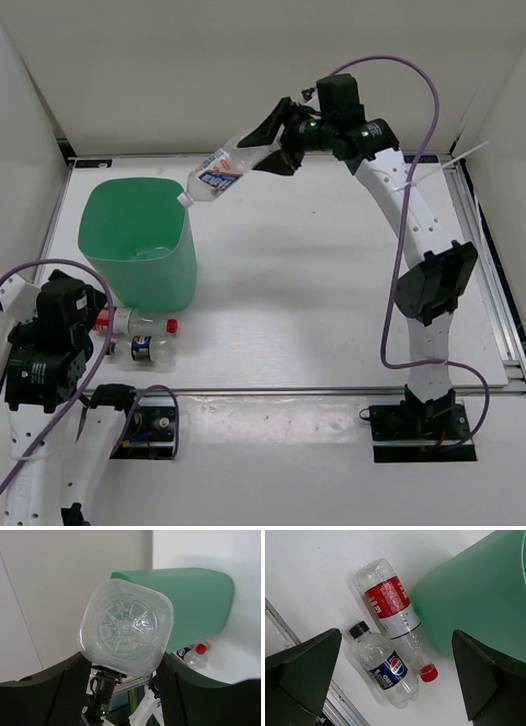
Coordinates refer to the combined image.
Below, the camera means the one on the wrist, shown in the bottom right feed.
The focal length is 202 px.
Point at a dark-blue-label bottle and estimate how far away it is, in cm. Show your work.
Pixel: (384, 667)
Edge pixels: (353, 626), (409, 699)
Apparent size = sqrt((409 - 353)**2 + (699 - 626)**2) = 92 px
Real size ~ 15.0 cm
Depth = focal length * real size / apparent size = 202 * 15.0 / 92 = 32.9 cm
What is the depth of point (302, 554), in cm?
33.4
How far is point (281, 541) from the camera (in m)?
0.325
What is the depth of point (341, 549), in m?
0.356
